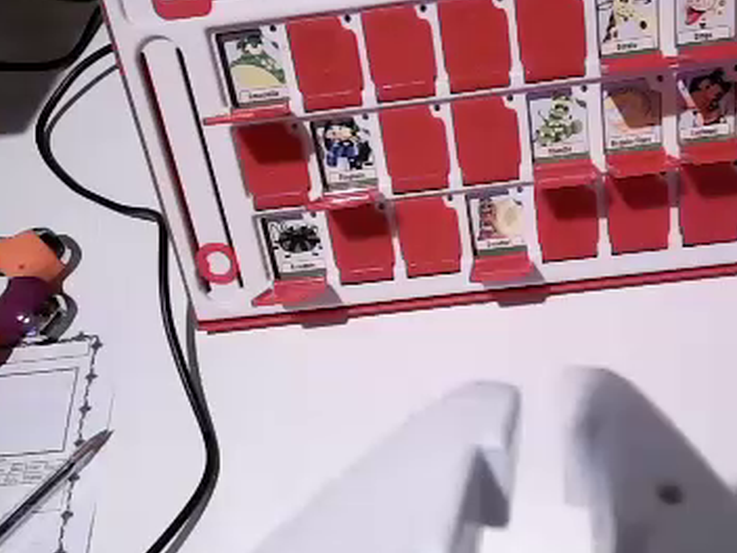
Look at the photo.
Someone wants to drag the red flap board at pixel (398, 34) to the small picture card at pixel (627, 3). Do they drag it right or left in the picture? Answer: right
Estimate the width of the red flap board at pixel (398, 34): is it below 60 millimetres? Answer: yes
